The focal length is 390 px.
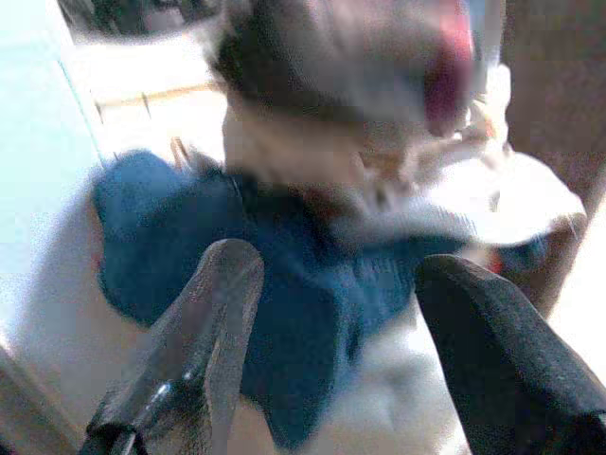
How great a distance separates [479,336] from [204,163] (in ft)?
1.086

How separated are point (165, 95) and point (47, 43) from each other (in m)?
0.284

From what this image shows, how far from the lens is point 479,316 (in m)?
0.072

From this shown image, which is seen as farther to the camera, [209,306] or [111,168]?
[111,168]

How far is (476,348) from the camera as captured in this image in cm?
7.3

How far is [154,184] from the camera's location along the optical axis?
0.275m

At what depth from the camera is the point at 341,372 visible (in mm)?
204

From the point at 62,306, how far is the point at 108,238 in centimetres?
12.2

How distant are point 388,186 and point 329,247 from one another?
0.156ft

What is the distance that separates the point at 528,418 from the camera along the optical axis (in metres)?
0.059

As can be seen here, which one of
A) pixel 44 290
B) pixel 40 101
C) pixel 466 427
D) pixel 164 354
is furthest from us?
pixel 44 290

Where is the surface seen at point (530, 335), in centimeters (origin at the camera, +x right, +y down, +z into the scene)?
(3.8, 1.8, 6.3)

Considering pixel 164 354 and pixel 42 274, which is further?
pixel 42 274

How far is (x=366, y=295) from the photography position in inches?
8.09

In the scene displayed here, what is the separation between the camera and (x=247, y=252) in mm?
93

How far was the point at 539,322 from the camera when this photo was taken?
6.6 cm

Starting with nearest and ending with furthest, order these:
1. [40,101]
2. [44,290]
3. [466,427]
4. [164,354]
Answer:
1. [164,354]
2. [466,427]
3. [40,101]
4. [44,290]

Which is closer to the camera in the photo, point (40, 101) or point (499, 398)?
point (499, 398)

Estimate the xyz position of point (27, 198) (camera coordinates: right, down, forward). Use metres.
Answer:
(-0.203, -0.023, 0.276)

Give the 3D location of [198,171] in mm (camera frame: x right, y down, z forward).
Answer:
(-102, -56, 363)

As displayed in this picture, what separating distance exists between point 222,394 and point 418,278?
0.061 meters

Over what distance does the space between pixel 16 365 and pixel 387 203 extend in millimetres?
360

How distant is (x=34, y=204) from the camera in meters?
0.281
